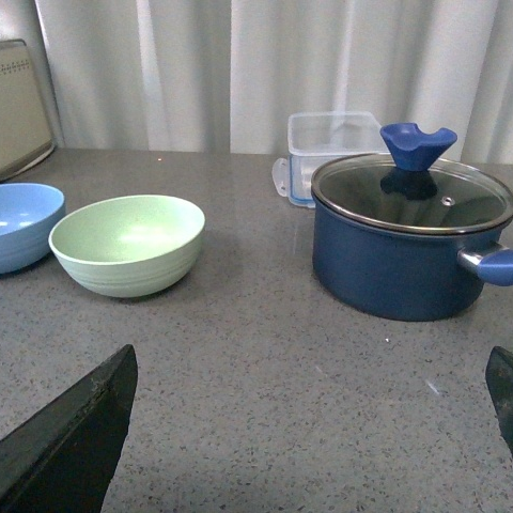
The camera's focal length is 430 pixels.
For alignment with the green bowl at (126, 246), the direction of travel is left.
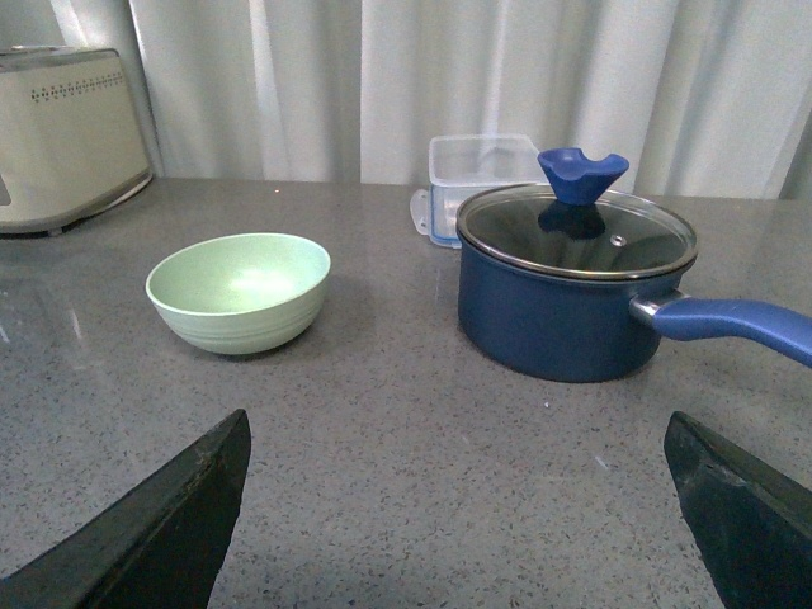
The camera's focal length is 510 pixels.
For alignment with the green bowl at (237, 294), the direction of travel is left.
